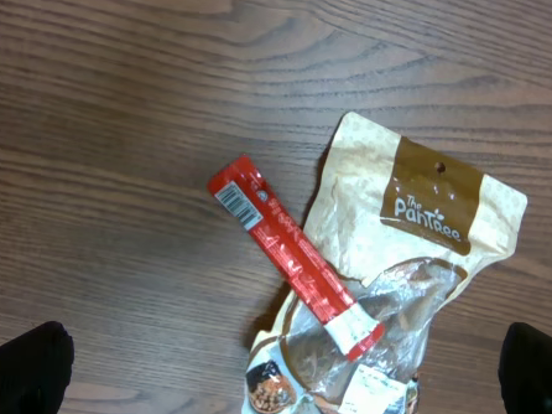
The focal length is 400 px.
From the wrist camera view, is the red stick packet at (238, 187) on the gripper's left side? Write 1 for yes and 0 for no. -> 1
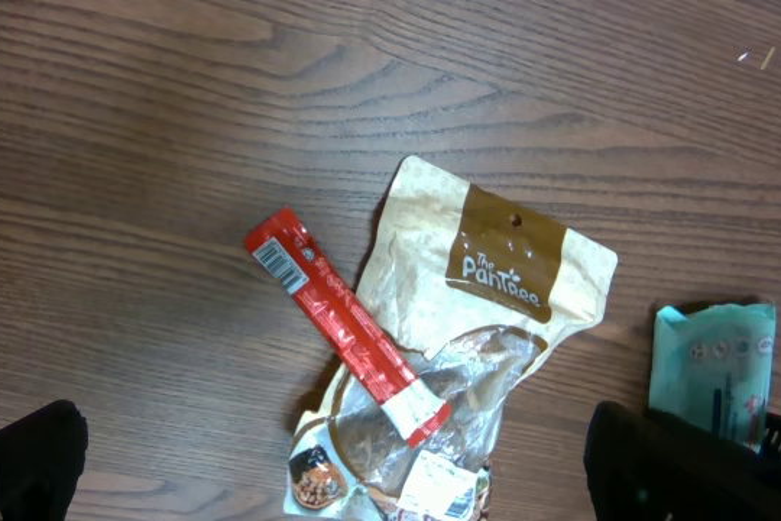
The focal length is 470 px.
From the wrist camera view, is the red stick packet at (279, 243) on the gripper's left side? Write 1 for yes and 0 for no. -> 1
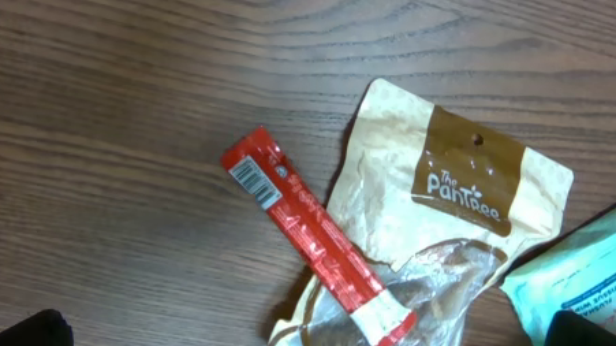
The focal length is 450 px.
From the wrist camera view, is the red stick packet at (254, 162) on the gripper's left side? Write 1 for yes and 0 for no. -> 1
